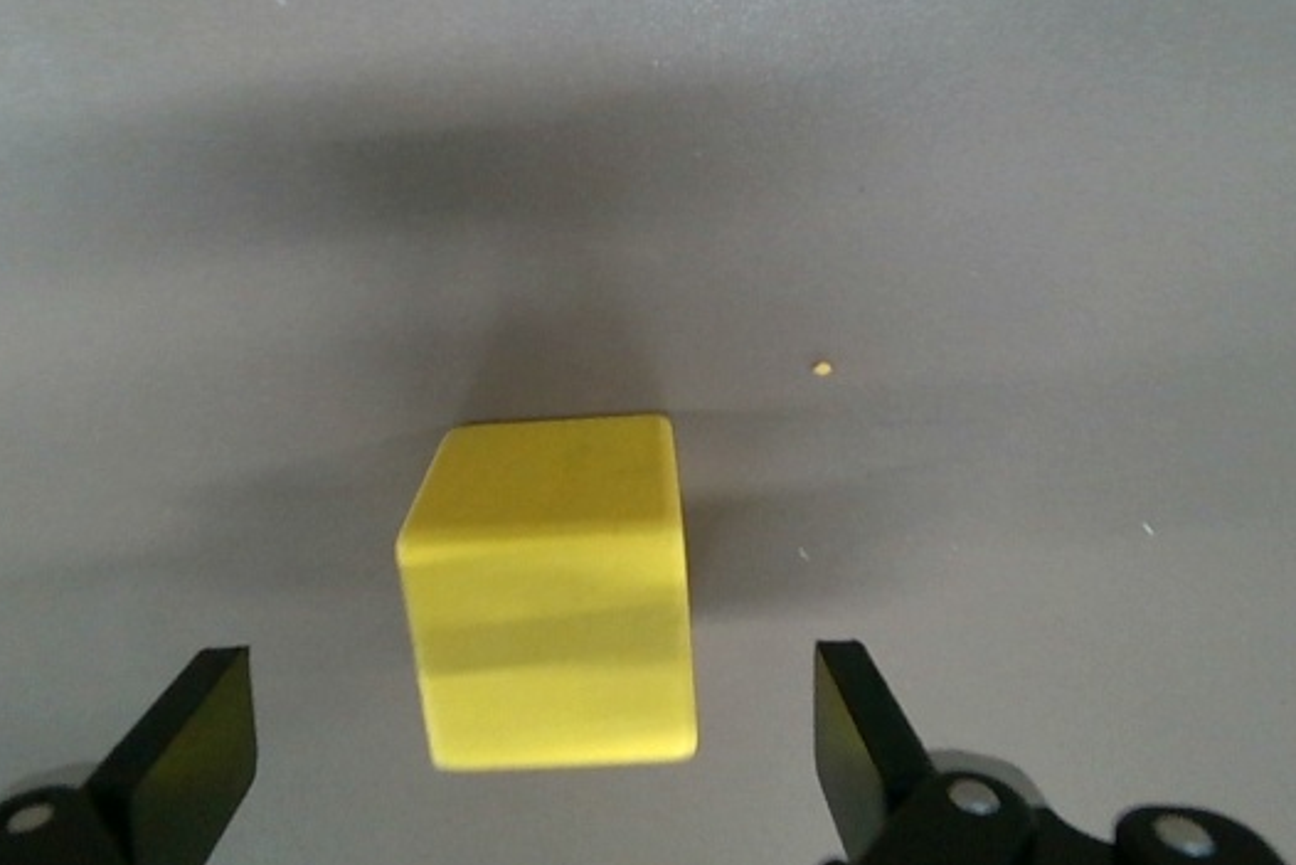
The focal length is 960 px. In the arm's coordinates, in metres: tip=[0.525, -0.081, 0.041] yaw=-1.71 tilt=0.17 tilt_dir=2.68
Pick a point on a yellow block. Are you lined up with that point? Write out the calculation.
Yellow block: at (548, 592)
Spot straight below the gripper: (537, 640)
Gap right in the picture ≈ 0.002 m
Gap up in the picture ≈ 0.009 m
Picture right, in the arm's axes = (cos(yaw), sin(yaw)) = (cos(-1.71), sin(-1.71)) = (-0.139, -0.990)
Picture up, in the arm's axes = (-sin(yaw), cos(yaw)) = (0.990, -0.139)
Move = gap right × picture right + gap up × picture up = 0.002 × (-0.139, -0.990) + 0.009 × (0.990, -0.139) = (0.009, -0.003) m
Target = tip + move = (0.525, -0.081) + (0.009, -0.003) = (0.534, -0.084) m
Length of the move = √(0.009² + (-0.003)²) = 0.009 m
Lined up (within 0.02 m)? 0.009 < 0.02, so yes
